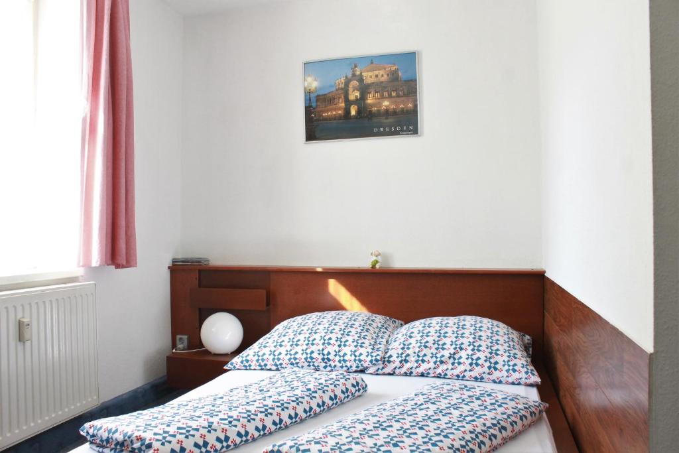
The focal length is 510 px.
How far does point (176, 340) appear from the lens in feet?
10.0

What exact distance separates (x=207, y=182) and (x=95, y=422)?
6.28 feet

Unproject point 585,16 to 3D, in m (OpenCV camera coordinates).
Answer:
(0.70, -0.59, 1.45)

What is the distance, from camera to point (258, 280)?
9.75 ft

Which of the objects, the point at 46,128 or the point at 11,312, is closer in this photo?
the point at 11,312

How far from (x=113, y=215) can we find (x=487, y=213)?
1.89 metres

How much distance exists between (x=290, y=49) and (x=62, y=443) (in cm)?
236

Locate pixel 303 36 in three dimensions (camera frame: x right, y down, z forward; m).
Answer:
(-0.21, -1.13, 3.04)

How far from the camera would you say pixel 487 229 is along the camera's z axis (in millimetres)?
2721

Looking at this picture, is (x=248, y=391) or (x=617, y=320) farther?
(x=248, y=391)

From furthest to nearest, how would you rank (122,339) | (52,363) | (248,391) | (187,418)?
(122,339) → (52,363) → (248,391) → (187,418)

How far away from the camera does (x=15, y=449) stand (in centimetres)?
201

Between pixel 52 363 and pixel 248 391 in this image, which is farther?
pixel 52 363

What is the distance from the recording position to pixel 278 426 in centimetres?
147

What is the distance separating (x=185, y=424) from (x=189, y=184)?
6.84ft

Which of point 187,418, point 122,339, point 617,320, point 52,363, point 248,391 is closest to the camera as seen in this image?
point 617,320

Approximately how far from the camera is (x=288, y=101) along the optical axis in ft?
10.0

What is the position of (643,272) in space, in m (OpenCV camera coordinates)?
(0.57, 0.09, 0.96)

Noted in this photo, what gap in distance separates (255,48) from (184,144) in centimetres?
74

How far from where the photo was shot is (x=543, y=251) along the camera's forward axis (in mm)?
2613

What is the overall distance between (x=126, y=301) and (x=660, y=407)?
2.48 m

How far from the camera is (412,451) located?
122 centimetres

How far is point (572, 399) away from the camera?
1678 mm
